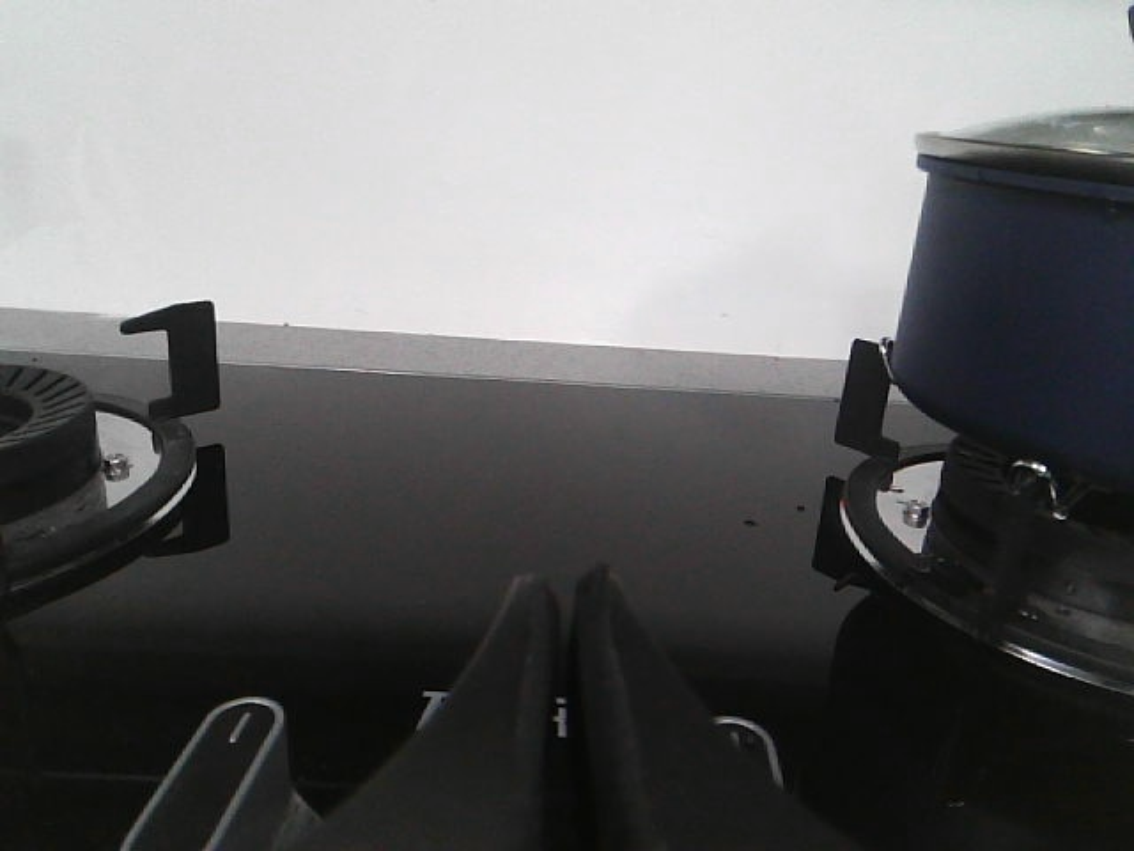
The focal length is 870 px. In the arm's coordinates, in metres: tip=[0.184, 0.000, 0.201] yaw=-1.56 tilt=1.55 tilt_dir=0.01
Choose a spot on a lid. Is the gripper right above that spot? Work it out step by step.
Lid: pixel (1088, 151)
Going straight down, the gripper lands: below the picture
Offset right in the picture ≈ 0.139 m
Offset up in the picture ≈ 0.144 m
Picture right, in the arm's axes = (cos(yaw), sin(yaw)) = (cos(-1.56), sin(-1.56)) = (0.011, -1.000)
Picture up, in the arm's axes = (-sin(yaw), cos(yaw)) = (1.000, 0.011)
Move = offset right · picture right + offset up · picture up = 0.139 · (0.011, -1.000) + 0.144 · (1.000, 0.011) = (0.146, -0.137) m
Target = tip + move = (0.184, 0.000) + (0.146, -0.137) = (0.330, -0.137) m
Distance to move = √(0.146² + (-0.137)²) = 0.200 m
Lined up (within 0.02 m)? 0.200 ≥ 0.02, so no
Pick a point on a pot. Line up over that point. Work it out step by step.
Pot: pixel (1014, 344)
Going straight down, the gripper lands: below the picture
Offset right in the picture ≈ 0.135 m
Offset up in the picture ≈ 0.149 m
Picture right, in the arm's axes = (cos(yaw), sin(yaw)) = (cos(-1.56), sin(-1.56)) = (0.011, -1.000)
Picture up, in the arm's axes = (-sin(yaw), cos(yaw)) = (1.000, 0.011)
Move = offset right · picture right + offset up · picture up = 0.135 · (0.011, -1.000) + 0.149 · (1.000, 0.011) = (0.150, -0.133) m
Target = tip + move = (0.184, 0.000) + (0.150, -0.133) = (0.334, -0.133) m
Distance to move = √(0.150² + (-0.133)²) = 0.200 m
Lined up already (within 0.02 m)? 0.200 ≥ 0.02, so no
